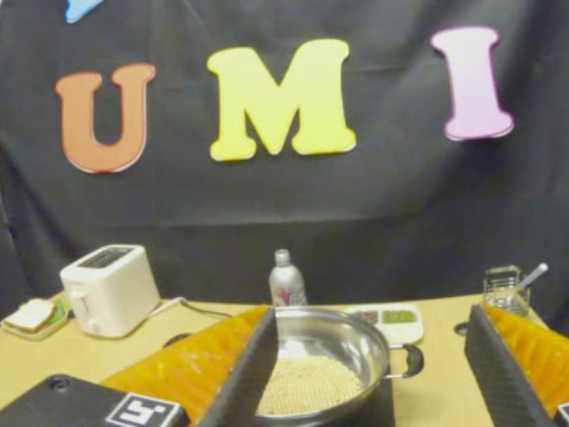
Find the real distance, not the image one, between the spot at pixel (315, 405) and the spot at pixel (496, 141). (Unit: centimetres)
Approx. 76.1 cm.
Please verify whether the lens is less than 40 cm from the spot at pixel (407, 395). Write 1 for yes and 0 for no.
0
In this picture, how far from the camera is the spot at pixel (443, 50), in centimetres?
Approx. 82.8 cm.
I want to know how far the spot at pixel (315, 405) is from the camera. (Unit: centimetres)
Approx. 47.1 cm.
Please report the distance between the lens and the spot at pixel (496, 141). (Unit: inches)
Approx. 33.0 in.
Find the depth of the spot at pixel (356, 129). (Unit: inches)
Approx. 36.6 in.
